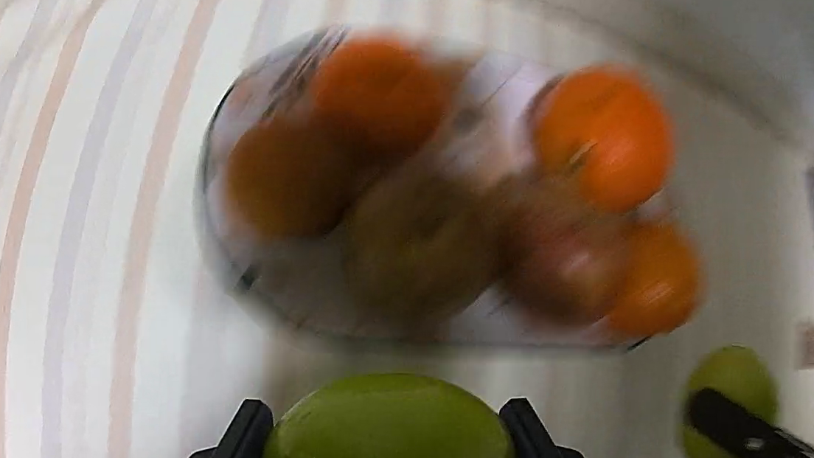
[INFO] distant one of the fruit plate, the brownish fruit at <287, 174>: the fruit plate
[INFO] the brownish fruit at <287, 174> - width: 54 millimeters
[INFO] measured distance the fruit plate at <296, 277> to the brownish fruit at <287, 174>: 50 millimeters
